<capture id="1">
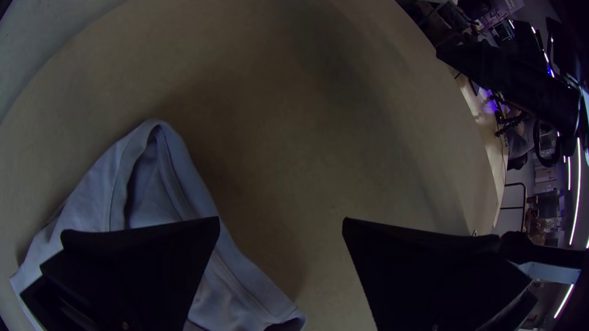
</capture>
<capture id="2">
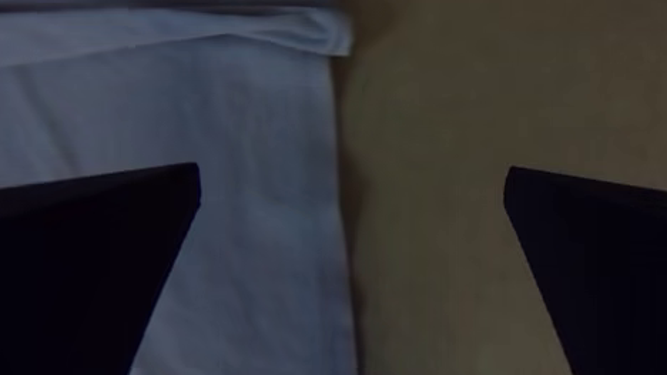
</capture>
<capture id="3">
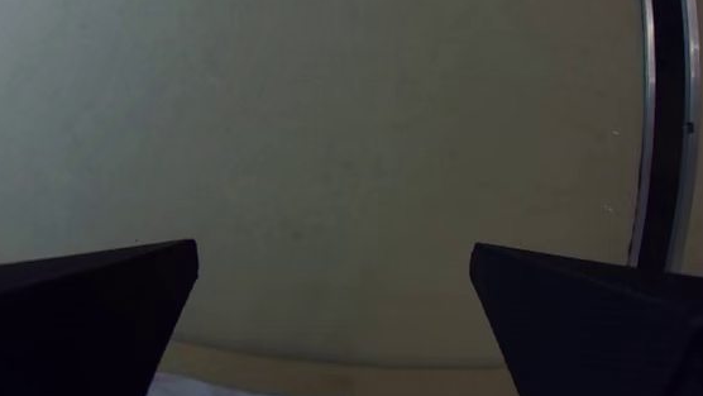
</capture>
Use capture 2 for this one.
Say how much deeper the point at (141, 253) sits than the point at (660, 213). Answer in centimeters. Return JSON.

{"result_cm": 3}

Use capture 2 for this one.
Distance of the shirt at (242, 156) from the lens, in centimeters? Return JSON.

{"result_cm": 27}

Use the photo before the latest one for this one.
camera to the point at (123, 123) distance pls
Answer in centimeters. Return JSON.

{"result_cm": 27}

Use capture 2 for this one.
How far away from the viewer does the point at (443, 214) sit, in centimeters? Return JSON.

{"result_cm": 27}

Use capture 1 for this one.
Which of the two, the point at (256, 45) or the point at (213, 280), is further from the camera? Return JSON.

{"result": "point at (256, 45)"}

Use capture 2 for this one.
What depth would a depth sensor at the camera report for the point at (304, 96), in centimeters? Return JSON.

{"result_cm": 27}

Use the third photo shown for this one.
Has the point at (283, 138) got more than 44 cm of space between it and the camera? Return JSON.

{"result": true}

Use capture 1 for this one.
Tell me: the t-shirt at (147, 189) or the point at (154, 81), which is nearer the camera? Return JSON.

{"result": "t-shirt at (147, 189)"}

